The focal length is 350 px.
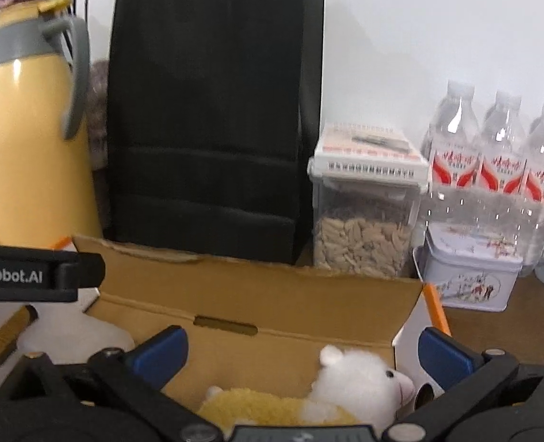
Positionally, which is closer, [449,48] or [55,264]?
[55,264]

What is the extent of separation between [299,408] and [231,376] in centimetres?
9.9

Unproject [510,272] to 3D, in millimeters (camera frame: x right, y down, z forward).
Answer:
(241, 50, 299)

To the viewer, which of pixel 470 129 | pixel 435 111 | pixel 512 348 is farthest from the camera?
pixel 435 111

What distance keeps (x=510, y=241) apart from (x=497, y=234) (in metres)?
0.032

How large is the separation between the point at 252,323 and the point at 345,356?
10.8cm

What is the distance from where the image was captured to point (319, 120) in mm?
404

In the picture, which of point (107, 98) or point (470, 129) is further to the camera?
point (107, 98)

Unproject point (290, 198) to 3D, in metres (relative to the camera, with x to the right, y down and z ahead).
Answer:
(0.018, -0.023, 0.361)

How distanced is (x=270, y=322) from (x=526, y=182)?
12.98 inches

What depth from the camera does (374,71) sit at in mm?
394

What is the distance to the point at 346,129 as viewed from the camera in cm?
38.6

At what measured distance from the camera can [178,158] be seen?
0.389 metres

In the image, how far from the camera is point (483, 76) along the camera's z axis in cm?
35.1

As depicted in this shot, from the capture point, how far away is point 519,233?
36.1cm

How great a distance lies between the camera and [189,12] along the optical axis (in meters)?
0.329

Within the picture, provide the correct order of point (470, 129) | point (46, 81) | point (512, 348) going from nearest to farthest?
point (512, 348), point (46, 81), point (470, 129)

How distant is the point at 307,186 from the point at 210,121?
12.4 centimetres

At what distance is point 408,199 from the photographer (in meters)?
0.303

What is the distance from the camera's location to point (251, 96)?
336 millimetres

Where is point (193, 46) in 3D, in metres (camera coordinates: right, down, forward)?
(-0.087, -0.186, 0.341)

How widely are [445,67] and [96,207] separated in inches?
17.75

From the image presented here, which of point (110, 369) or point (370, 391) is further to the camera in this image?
point (370, 391)
